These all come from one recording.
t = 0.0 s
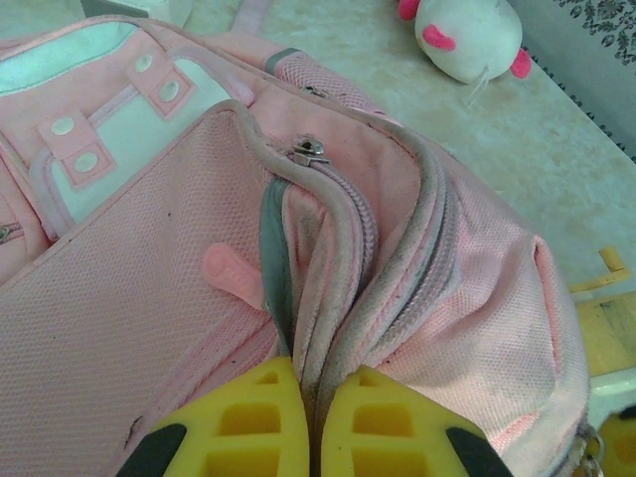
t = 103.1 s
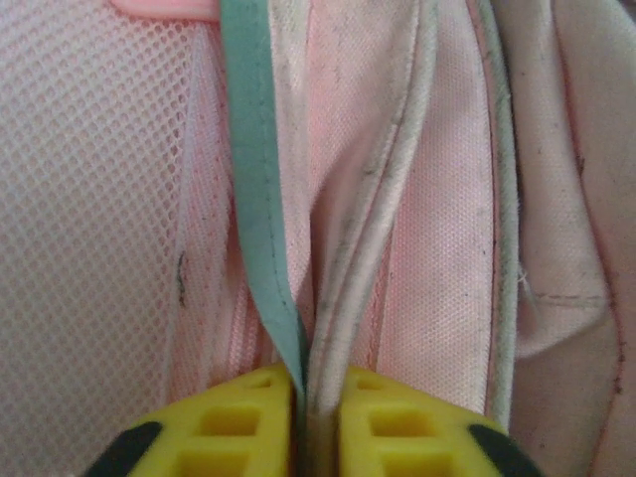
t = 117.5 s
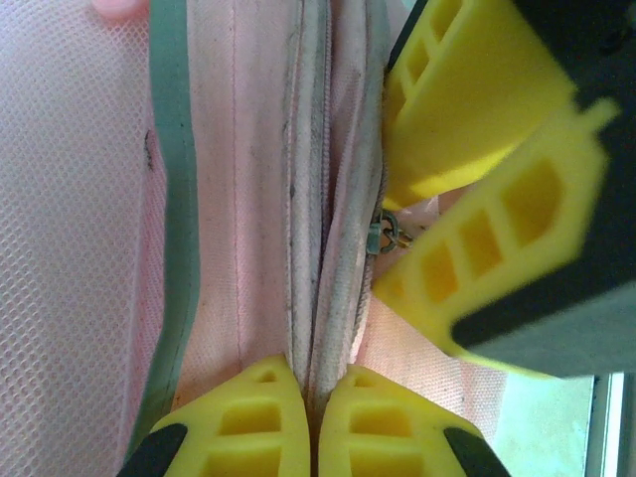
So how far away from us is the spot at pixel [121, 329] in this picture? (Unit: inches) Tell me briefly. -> Approximately 3.6 in.
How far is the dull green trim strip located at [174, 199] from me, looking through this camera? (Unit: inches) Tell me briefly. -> Looks like 3.8 in.
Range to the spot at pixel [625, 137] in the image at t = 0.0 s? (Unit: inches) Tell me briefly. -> Its depth is about 20.6 in.
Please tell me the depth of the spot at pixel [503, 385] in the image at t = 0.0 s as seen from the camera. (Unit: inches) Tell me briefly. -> About 3.8 in.
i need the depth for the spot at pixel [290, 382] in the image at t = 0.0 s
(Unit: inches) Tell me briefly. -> The spot at pixel [290, 382] in the image at t = 0.0 s sits about 3.2 in away.
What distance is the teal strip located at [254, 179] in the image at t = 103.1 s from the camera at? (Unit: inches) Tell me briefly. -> It's about 2.8 in away.
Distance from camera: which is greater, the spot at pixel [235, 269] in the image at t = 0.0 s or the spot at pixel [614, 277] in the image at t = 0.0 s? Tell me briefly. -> Farther: the spot at pixel [614, 277] in the image at t = 0.0 s
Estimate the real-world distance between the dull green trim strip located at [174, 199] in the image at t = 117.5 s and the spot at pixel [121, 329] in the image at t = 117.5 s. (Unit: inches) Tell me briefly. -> Best guess: 1.3 in.
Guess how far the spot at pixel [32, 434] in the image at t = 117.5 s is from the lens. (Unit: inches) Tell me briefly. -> 3.3 in or so.
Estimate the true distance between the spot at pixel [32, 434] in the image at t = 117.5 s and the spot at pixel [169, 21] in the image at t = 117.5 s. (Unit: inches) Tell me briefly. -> Roughly 4.1 in in a straight line.
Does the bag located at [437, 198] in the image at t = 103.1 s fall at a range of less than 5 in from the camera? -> yep
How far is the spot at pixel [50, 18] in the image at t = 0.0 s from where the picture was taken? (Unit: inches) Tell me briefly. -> 13.4 in, roughly.
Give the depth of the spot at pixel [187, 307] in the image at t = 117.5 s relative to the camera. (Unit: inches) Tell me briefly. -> Its depth is about 3.6 in.
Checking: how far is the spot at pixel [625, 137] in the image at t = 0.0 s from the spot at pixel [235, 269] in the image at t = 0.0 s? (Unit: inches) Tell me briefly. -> About 24.3 in, straight-line.
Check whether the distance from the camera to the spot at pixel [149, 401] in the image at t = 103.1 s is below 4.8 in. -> yep
